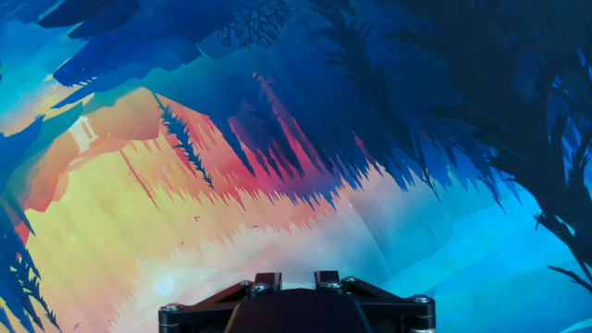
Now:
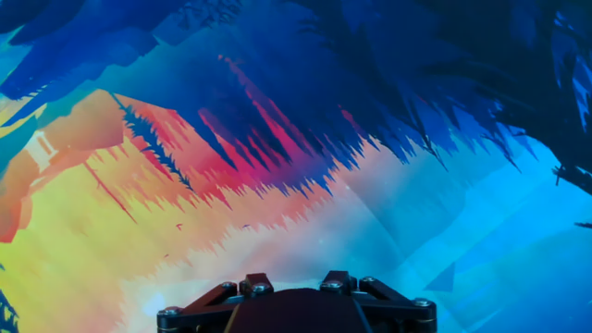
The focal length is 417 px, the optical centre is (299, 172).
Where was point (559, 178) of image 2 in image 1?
[538, 224]
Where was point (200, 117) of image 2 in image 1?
[228, 124]
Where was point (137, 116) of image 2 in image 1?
[173, 116]
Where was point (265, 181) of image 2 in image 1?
[278, 189]
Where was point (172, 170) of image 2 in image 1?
[198, 168]
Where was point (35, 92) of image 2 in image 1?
[85, 82]
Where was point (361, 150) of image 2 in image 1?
[367, 173]
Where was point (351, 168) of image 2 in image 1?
[355, 189]
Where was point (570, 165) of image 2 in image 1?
[550, 213]
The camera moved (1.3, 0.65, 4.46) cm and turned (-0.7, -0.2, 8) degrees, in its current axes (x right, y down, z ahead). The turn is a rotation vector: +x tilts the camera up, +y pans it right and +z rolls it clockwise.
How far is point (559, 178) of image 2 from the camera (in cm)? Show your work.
In image 1: (538, 224)
Lens distortion: small
Corrected for the turn = (538, 224) rotated by (0.7, 0.2, -8) degrees = (544, 185)
Disparity in x = 544 − 559 = -15 px
Pixels from centre = 544 − 299 = 245 px
Depth = (focal length × move right − pixels from centre × move ahead) / disparity = (417 × 1.3 − 245 × 4.46) / (-15) = (542.1 − 1092.7) / (-15) = -550.6 / (-15) = 36.7 cm
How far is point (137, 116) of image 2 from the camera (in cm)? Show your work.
In image 1: (173, 116)
Lens distortion: small
Corrected for the turn = (173, 116) rotated by (0.7, 0.2, -8) degrees = (167, 129)
Disparity in x = 167 − 137 = 30 px
Pixels from centre = 167 − 299 = -132 px
Depth = (focal length × move right − pixels from centre × move ahead) / disparity = (417 × 1.3 − (-132) × 4.46) / 30 = (542.1 − (-588.72)) / 30 = 1130.82 / 30 = 37.7 cm
